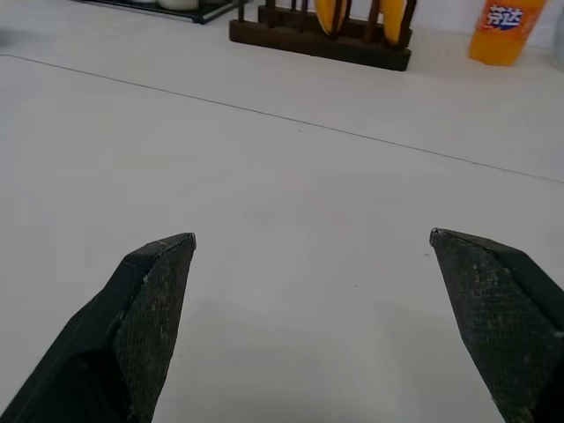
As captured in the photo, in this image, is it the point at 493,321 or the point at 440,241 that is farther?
the point at 440,241

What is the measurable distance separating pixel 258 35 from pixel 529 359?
414 mm

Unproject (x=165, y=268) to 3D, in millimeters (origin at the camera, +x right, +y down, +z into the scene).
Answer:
(-26, 13, 80)

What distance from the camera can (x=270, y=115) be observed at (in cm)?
27.0

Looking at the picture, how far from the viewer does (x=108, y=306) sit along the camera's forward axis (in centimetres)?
6.3

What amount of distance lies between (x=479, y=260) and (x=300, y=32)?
393mm

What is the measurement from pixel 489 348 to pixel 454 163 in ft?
0.640

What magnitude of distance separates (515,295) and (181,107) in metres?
0.253

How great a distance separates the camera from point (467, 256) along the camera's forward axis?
84 millimetres

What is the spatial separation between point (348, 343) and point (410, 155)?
163mm

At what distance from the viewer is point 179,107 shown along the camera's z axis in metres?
0.266

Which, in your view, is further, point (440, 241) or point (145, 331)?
point (440, 241)

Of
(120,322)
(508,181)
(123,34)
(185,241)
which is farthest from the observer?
(123,34)

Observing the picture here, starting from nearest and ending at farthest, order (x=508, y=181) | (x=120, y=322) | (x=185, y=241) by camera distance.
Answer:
(x=120, y=322) → (x=185, y=241) → (x=508, y=181)

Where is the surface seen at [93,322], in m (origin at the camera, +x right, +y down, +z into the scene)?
(-0.033, 0.019, 0.061)

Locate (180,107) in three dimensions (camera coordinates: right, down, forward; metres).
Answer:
(-0.076, -0.080, 0.266)

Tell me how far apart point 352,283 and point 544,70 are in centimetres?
47.0

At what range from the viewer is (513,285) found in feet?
0.222

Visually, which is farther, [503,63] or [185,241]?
[503,63]

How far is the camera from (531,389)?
0.205 feet

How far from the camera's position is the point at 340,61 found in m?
0.396

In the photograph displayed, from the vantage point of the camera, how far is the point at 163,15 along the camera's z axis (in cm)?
46.3

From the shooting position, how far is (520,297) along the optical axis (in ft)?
0.216
